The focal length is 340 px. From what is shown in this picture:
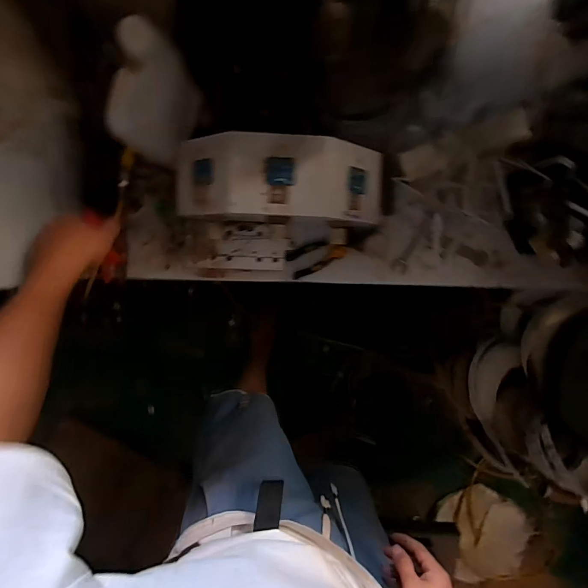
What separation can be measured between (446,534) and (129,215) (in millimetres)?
1613

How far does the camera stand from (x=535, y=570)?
4.520 feet

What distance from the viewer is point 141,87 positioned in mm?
467

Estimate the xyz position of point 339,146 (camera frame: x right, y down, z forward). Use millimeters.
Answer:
(70, -227, 522)

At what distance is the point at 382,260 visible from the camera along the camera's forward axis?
67.7 centimetres

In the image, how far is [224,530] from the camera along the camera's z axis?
1.385ft

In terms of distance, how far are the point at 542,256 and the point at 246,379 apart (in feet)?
2.796

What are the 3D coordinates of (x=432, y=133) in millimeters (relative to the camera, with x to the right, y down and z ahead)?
(263, -306, 645)

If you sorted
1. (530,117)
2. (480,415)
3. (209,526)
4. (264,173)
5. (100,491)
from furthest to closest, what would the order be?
(100,491) → (480,415) → (530,117) → (264,173) → (209,526)

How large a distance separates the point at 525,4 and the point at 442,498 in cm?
155.4

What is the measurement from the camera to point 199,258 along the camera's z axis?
66.4 cm

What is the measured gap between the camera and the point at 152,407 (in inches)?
50.57

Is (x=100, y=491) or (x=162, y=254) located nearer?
(x=162, y=254)

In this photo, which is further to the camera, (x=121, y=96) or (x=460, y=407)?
(x=460, y=407)

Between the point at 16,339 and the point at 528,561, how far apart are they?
1900mm

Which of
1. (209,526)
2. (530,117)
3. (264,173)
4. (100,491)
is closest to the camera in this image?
(209,526)

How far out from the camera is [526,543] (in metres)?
1.350

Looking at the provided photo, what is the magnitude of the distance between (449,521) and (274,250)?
1386mm

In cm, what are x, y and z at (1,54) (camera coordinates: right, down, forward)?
(-39.8, -32.7, 46.1)

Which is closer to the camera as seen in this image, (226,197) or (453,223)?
(226,197)

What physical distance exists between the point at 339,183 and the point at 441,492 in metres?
1.370

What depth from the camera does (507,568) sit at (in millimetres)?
1362

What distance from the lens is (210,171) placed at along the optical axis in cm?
54.0
